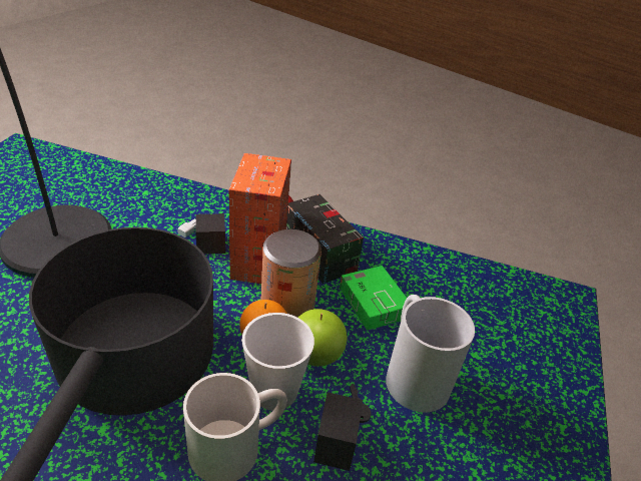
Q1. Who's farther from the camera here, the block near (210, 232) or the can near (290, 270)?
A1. the block

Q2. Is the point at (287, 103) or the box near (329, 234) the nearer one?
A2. the box near (329, 234)

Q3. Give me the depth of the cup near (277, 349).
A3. approximately 67.6 cm

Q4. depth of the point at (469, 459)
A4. approximately 63.6 cm

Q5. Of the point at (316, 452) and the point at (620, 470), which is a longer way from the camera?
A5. the point at (620, 470)

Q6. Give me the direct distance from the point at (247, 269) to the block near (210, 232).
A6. approximately 8.4 cm

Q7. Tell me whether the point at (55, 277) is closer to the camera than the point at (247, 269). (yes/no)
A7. yes

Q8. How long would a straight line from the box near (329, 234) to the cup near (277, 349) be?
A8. approximately 20.2 cm

